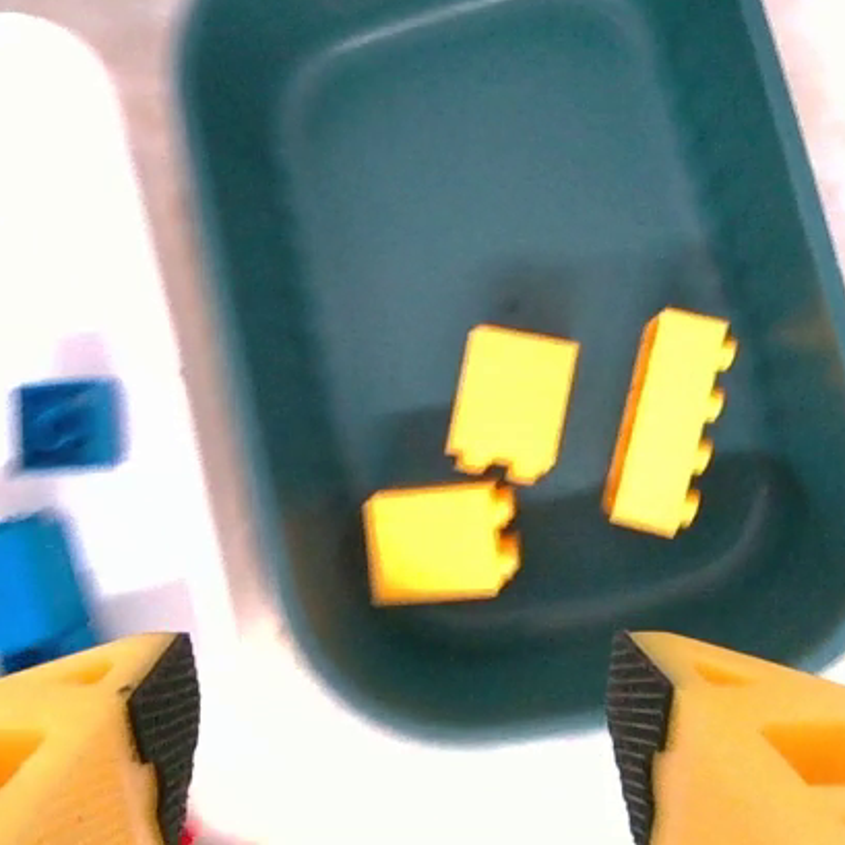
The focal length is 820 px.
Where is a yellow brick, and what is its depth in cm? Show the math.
Pixel: (509, 414)
Opposite edges: (498, 464), (525, 333)
Apparent size = sqrt((525 - 498)**2 + (464 - 333)**2) = 134 px
Real size ~ 4.1 cm
Distance from the camera = focal length * real size / apparent size = 820 * 4.1 / 134 = 25.1 cm
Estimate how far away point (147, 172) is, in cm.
30.9
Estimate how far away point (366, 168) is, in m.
0.29
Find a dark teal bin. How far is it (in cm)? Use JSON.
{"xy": [486, 89], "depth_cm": 28.7}
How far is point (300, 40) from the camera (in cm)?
28.0
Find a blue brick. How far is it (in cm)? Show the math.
Pixel: (67, 420)
Opposite edges: (18, 426), (121, 422)
Apparent size = sqrt((121 - 18)**2 + (426 - 422)**2) = 103 px
Real size ~ 3.5 cm
Distance from the camera = focal length * real size / apparent size = 820 * 3.5 / 103 = 27.9 cm
